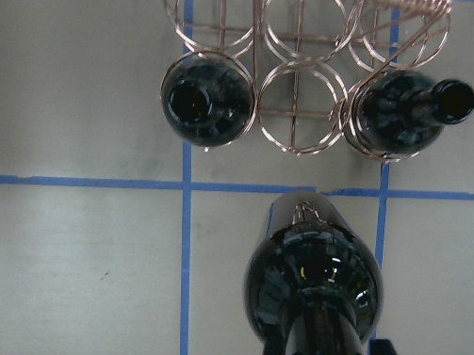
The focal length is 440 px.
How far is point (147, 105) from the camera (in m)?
0.497
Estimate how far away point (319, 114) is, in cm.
51.4
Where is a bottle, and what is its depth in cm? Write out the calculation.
Position in the image: (400, 111)
Edges: (407, 154), (417, 72)
Size in the image = sqrt((417 - 407)^2 + (154 - 72)^2) = 83 px
Actual size ≈ 7.0 cm
Depth = focal length * actual size / size in the image = 440 * 7.0 / 83 = 37.1 cm
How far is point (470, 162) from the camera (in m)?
0.543
